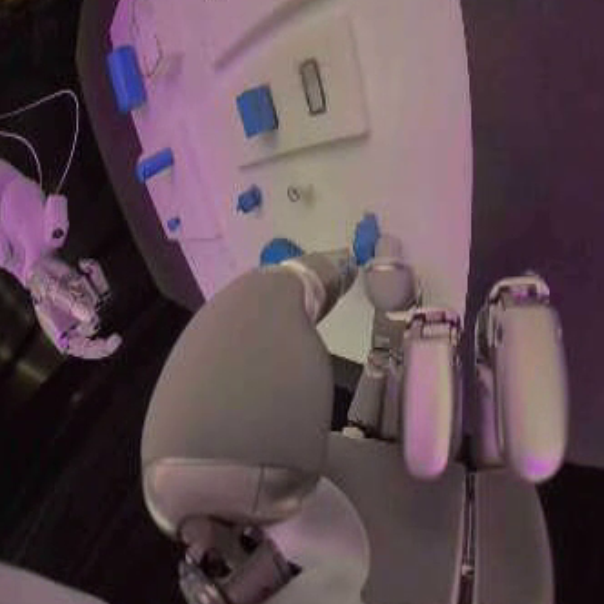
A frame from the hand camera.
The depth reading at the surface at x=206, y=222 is 25.6 cm.
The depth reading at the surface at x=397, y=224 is 13.5 cm.
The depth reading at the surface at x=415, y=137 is 10.3 cm.
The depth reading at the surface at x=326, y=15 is 9.3 cm.
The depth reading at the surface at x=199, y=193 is 24.0 cm.
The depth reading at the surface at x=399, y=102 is 9.9 cm.
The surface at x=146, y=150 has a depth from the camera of 27.4 cm.
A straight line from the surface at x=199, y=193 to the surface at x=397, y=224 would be 20.3 cm long.
